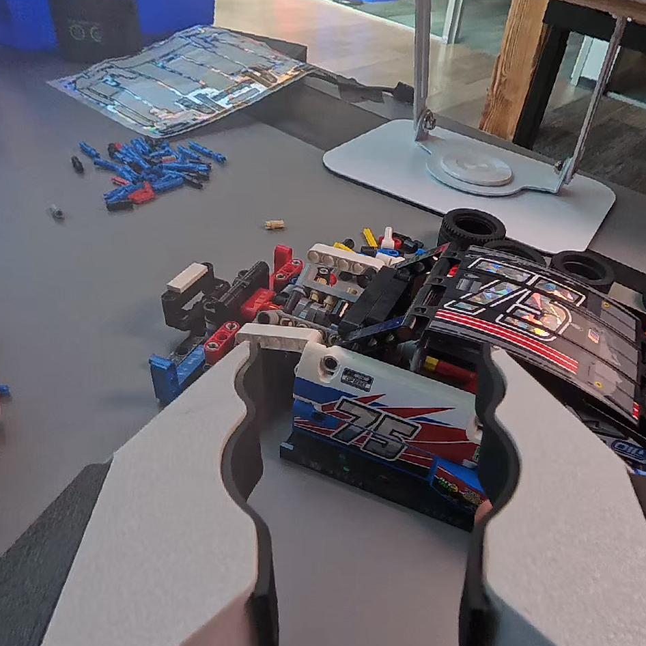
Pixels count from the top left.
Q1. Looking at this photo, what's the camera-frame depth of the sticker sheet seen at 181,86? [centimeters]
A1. From the viewpoint of this photo, the sticker sheet seen at 181,86 is 55.2 cm away.

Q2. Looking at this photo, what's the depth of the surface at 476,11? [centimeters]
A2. From the viewpoint of this photo, the surface at 476,11 is 449.9 cm away.

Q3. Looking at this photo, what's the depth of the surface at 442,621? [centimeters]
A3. From the viewpoint of this photo, the surface at 442,621 is 17.8 cm away.

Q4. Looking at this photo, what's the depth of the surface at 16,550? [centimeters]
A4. From the viewpoint of this photo, the surface at 16,550 is 7.8 cm away.

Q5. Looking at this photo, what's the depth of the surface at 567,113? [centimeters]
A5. From the viewpoint of this photo, the surface at 567,113 is 305.3 cm away.

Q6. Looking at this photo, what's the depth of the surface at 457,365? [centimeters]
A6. From the viewpoint of this photo, the surface at 457,365 is 20.9 cm away.

